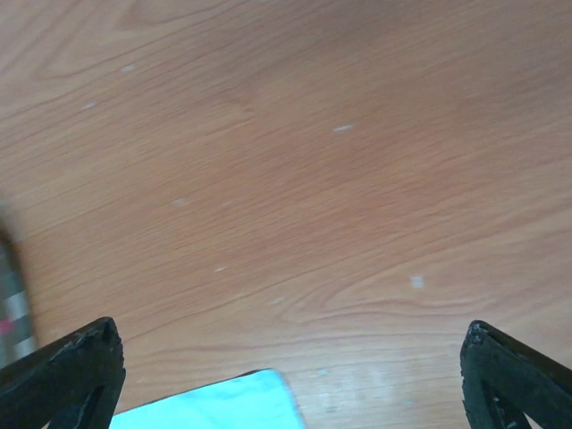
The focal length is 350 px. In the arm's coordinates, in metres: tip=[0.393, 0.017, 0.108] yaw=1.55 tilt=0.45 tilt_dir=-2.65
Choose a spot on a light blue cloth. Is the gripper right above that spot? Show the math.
Light blue cloth: pixel (253, 401)
Spot straight below the gripper: (333, 256)
Offset right in the image ~ -0.049 m
Offset up in the image ~ -0.093 m
Image right, in the arm's axes = (cos(yaw), sin(yaw)) = (cos(1.55), sin(1.55)) = (0.021, 1.000)
Image up, in the arm's axes = (-sin(yaw), cos(yaw)) = (-1.000, 0.021)
Move = offset right * image right + offset up * image up = -0.049 * (0.021, 1.000) + (-0.093) * (-1.000, 0.021) = (0.092, -0.051) m
Target = tip + move = (0.393, 0.017) + (0.092, -0.051) = (0.485, -0.034) m
Distance to move = sqrt(0.092**2 + (-0.051)**2) = 0.105 m
Lined up (within 0.02 m)? 0.105 >= 0.02, so no
